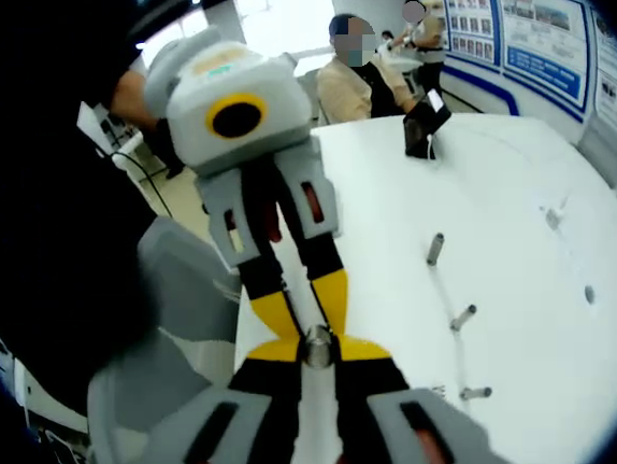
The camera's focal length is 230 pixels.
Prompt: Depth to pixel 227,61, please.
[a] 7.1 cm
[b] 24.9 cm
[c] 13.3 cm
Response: [a] 7.1 cm

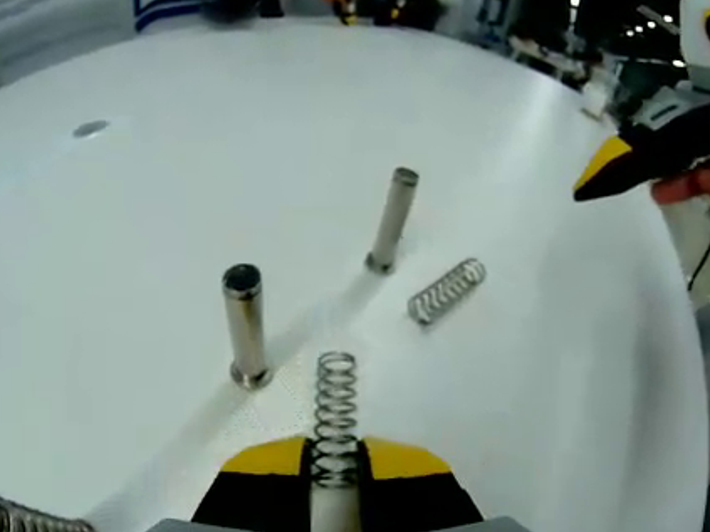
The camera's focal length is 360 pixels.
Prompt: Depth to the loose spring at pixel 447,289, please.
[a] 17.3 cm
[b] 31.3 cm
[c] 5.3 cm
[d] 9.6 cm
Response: [a] 17.3 cm

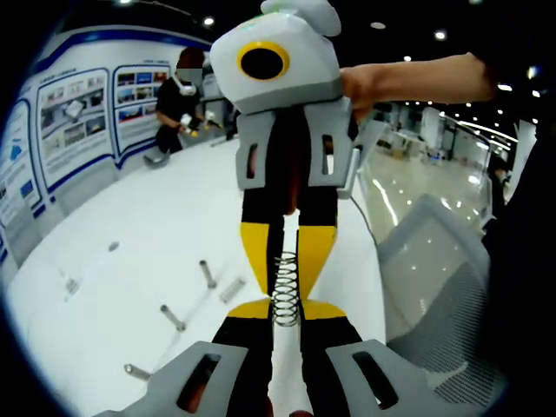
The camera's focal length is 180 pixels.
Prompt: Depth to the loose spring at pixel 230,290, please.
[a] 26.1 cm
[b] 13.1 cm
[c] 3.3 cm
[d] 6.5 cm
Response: [a] 26.1 cm

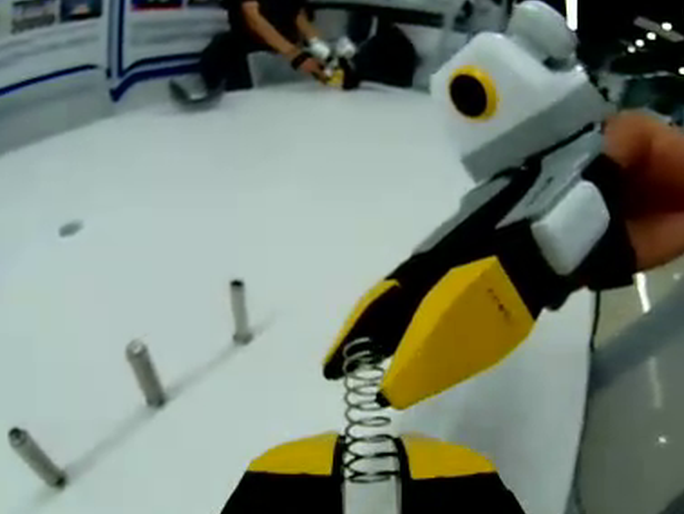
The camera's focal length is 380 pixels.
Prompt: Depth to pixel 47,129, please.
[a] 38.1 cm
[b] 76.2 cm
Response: [b] 76.2 cm

